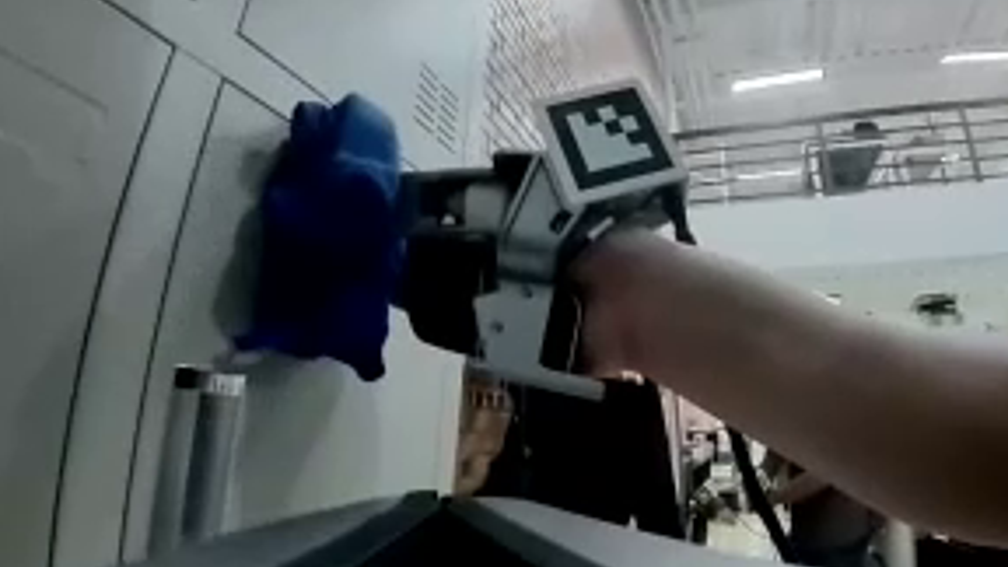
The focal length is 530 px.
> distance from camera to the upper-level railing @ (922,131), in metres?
About 4.311 metres from the camera.
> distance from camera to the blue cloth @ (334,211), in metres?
About 0.260 metres from the camera.
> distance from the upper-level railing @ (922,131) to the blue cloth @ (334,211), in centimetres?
I get 660.0 centimetres.
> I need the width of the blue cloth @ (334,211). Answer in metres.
Somewhere near 0.073 metres.
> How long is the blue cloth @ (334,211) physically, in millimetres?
I'd guess 144 millimetres.
